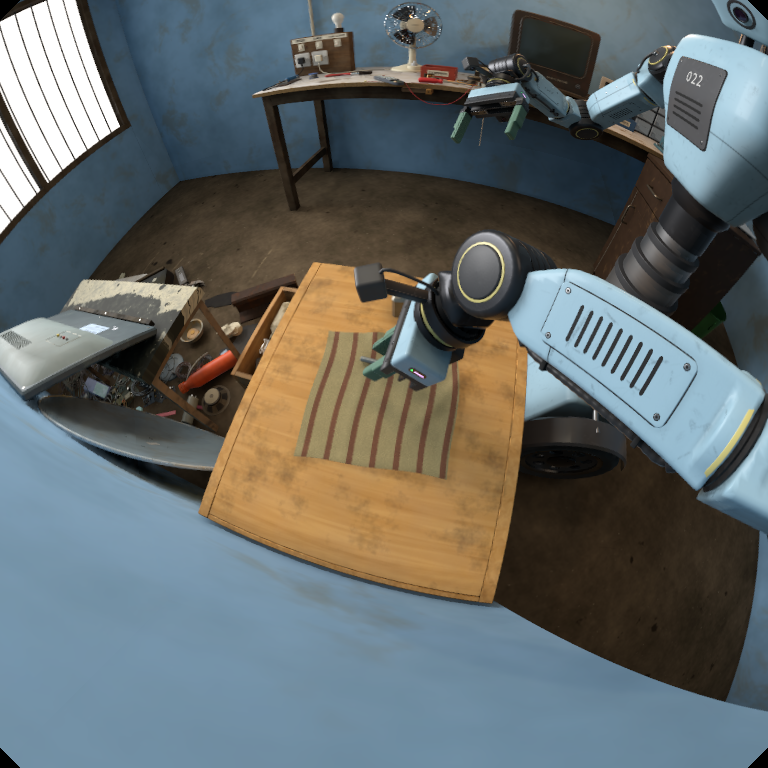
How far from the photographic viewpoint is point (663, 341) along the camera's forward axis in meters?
0.12

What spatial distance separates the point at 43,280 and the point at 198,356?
1.60m

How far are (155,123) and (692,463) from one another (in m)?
3.29

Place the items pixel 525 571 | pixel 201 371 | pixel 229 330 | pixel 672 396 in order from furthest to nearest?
pixel 229 330 → pixel 201 371 → pixel 525 571 → pixel 672 396

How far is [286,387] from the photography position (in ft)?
1.45

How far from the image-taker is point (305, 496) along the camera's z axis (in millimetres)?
372

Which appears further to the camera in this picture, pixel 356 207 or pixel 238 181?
pixel 238 181

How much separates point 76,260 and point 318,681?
270.4cm

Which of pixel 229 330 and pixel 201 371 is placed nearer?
pixel 201 371

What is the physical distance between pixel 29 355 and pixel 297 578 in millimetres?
760

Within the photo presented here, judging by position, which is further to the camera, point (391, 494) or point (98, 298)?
point (98, 298)

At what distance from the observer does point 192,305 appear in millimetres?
752

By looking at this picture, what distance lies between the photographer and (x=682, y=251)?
340 mm

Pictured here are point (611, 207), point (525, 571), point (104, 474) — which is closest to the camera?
point (104, 474)

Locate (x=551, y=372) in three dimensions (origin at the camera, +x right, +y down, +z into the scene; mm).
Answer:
(111, -8, 191)

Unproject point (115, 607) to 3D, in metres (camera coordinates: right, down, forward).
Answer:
(-0.100, 0.083, 0.067)

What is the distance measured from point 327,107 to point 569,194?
5.309 ft

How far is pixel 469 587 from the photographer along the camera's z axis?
1.034ft

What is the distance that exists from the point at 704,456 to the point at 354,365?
16.29 inches

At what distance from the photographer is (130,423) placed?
75.6 cm

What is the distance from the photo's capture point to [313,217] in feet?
5.09

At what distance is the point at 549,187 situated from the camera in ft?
5.10

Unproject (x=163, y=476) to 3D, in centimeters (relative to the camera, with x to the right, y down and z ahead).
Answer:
(-57.2, 24.0, 66.6)
